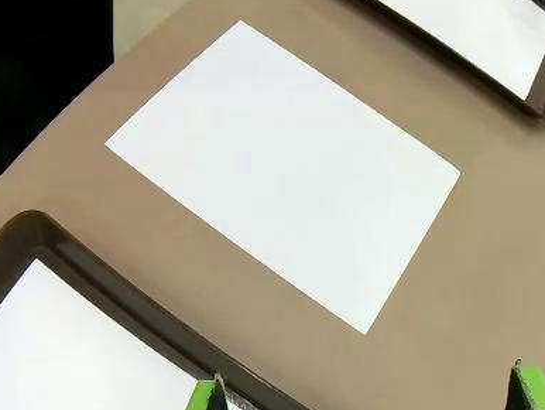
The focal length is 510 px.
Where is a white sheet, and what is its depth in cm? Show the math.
Pixel: (287, 163)
Edges: (170, 83), (413, 253)
Apparent span = √((413 - 170)² + (253 - 83)²) = 297 px
Physical span ≈ 29.6 cm
Distance = focal length × physical span / apparent span = 510 × 29.6 / 297 = 50.8 cm
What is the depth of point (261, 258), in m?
0.444
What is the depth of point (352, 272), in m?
0.462
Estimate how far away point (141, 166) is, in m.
0.443
